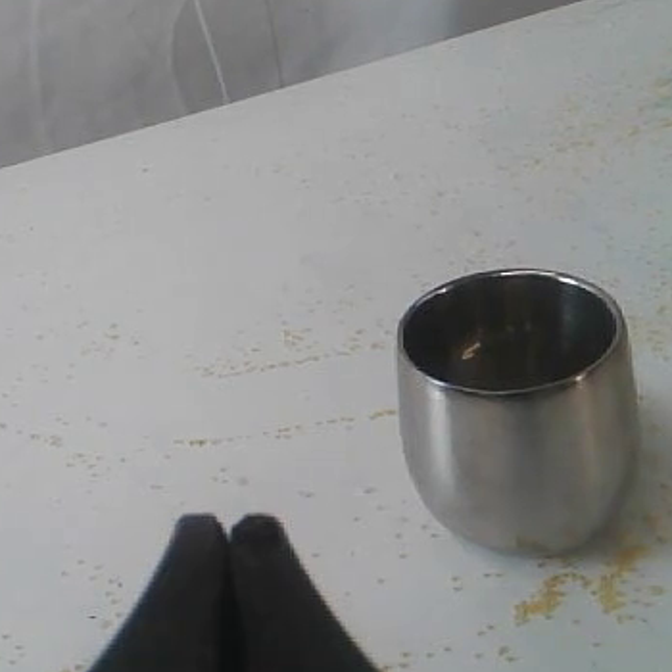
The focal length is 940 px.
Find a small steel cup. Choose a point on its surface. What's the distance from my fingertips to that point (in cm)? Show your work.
Where the fingertips would meet: pixel (228, 584), depth ≈ 12.0 cm
Small steel cup: pixel (515, 408), depth ≈ 27.2 cm
Ahead = object depth - fingertip depth = 27.2 - 12.0 = 15.2 cm
Right of the fingertips ≈ 8.5 cm
Down from the fingertips ≈ -1.0 cm
Distance = √(ahead² + right² + down²) = √(15.2² + 8.5² + (-1.0)²) = 17.4 cm
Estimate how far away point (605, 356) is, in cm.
27.1
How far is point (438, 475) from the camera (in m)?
0.301
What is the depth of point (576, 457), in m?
0.282
